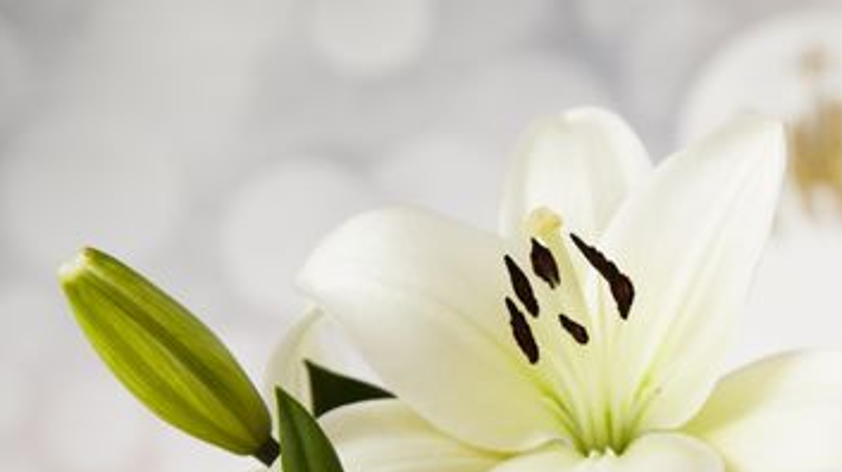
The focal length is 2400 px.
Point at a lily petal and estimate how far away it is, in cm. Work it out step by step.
Position in the image: (692, 265)
Endpoints: (642, 427), (740, 118)
Apparent size = √((740 - 642)² + (427 - 118)²) = 324 px
Real size ≈ 9.1 cm
Depth = focal length × real size / apparent size = 2400 × 9.1 / 324 = 67.4 cm
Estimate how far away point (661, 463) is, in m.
0.628
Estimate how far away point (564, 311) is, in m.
0.678
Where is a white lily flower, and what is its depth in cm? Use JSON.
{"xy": [590, 363], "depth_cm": 67.0}
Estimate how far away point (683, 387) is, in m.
0.664
